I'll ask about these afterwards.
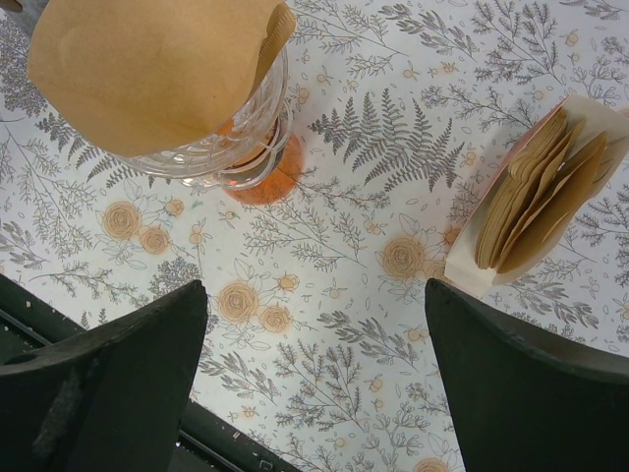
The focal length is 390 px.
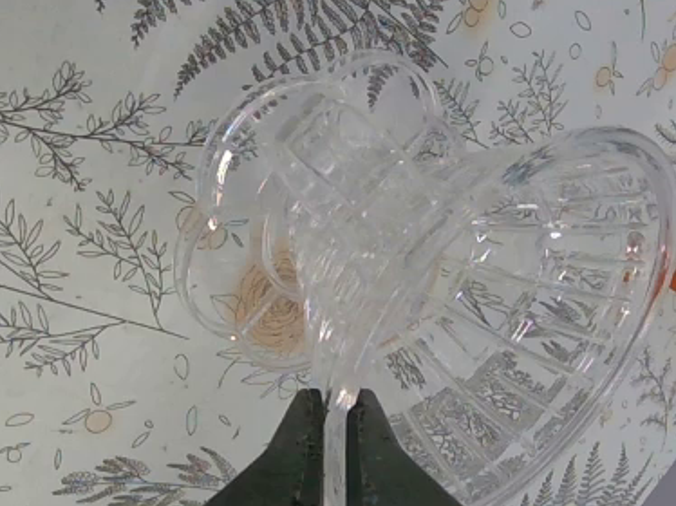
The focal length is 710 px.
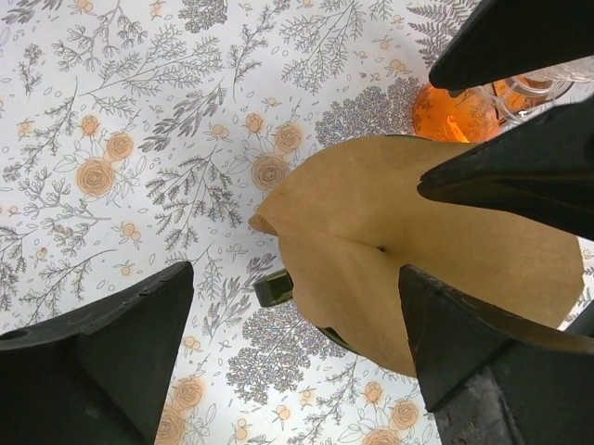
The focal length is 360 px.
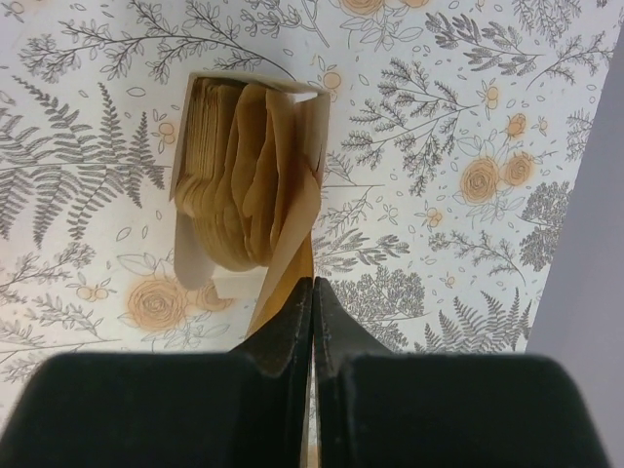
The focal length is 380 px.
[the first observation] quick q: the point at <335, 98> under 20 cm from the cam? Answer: No.
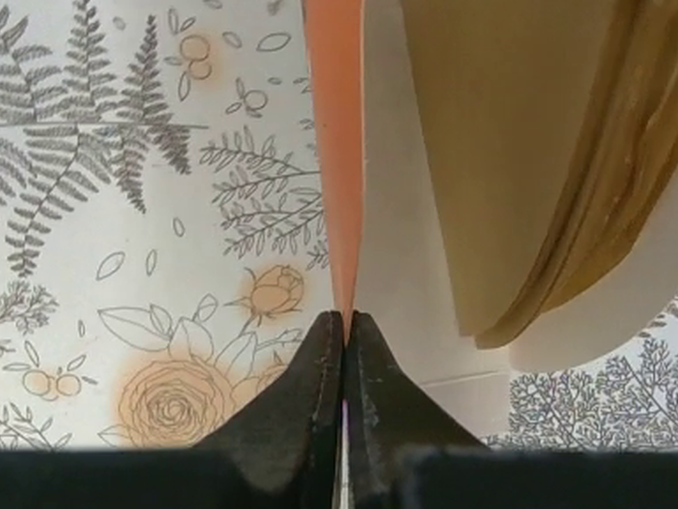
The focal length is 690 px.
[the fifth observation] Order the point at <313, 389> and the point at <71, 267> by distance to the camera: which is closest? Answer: The point at <313, 389>.
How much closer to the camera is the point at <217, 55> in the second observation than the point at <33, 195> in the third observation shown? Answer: 15.9 cm.
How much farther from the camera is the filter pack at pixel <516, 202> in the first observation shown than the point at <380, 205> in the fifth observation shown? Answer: 7.8 cm.
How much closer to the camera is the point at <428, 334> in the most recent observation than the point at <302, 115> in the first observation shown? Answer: 14.6 cm.
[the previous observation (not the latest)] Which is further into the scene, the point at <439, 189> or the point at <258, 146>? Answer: The point at <439, 189>.
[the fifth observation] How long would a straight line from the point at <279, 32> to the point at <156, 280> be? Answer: Approximately 9.1 cm.
